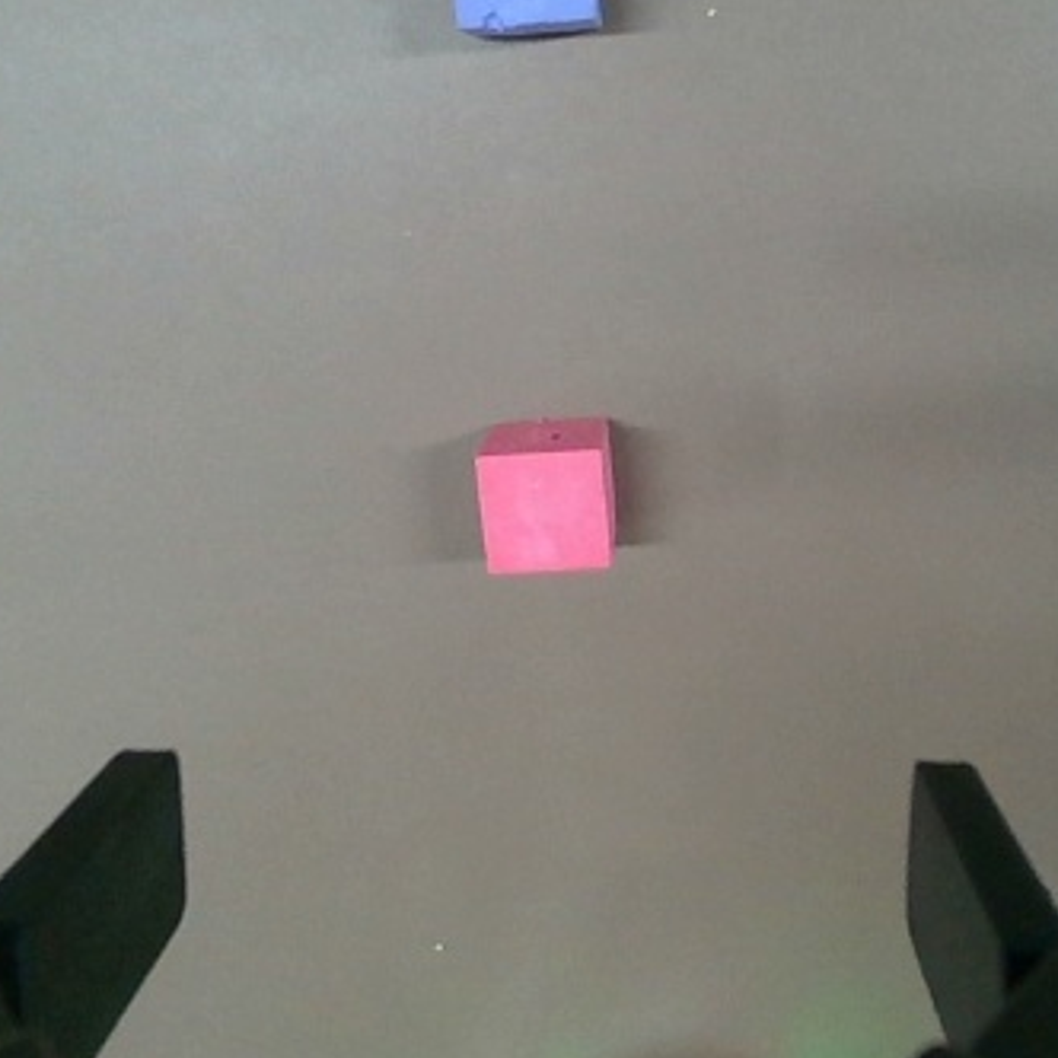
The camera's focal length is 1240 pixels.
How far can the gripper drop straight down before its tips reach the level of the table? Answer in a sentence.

The drop is 46.8 centimetres.

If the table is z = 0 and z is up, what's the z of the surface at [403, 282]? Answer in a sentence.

It's 0.0 centimetres up.

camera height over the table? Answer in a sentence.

It's 61.6 centimetres up.

